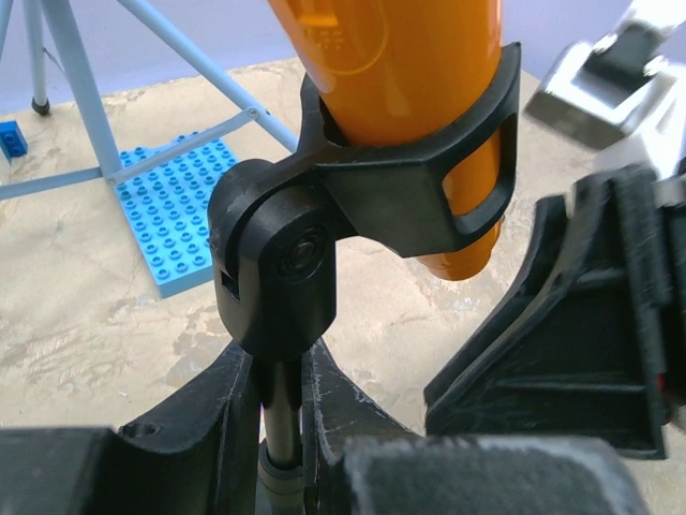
Between the point at <48, 128> and the point at <306, 167>, which is nearer the lens?
Between the point at <306, 167> and the point at <48, 128>, the lens is nearest to the point at <306, 167>.
Of the two, the point at <477, 91> and the point at <680, 464>, which one is farther back?
Of the point at <477, 91> and the point at <680, 464>, the one farther from the camera is the point at <680, 464>.
Find the real distance, not the image one, between the point at <117, 461> and the point at <306, 167>. Round it.
In the real scene, the point at <117, 461> and the point at <306, 167> are separated by 6cm, point to point.
